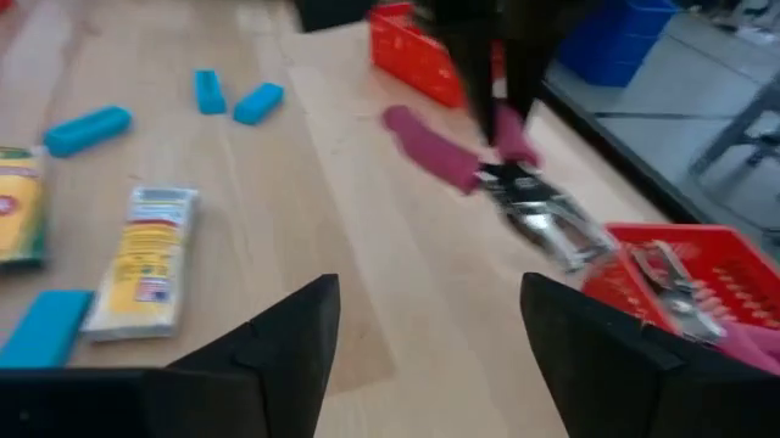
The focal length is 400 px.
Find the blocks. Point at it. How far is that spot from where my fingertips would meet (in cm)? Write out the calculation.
Where the fingertips would meet: at (430, 289), depth ≈ 10.9 cm
Blocks: at (84, 128), depth ≈ 27.7 cm
Ahead = object depth − fingertip depth = 27.7 − 10.9 = 16.8 cm
Right of the fingertips ≈ -22.8 cm
Down from the fingertips ≈ -8.5 cm
Distance = √(ahead² + right² + down²) = √(16.8² + (-22.8)² + (-8.5)²) = 29.6 cm
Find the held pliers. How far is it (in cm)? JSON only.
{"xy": [489, 170], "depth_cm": 18.2}
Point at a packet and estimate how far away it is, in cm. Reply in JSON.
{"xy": [139, 263], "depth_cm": 20.2}
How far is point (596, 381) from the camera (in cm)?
7.4
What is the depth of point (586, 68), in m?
2.955
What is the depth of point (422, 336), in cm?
22.6
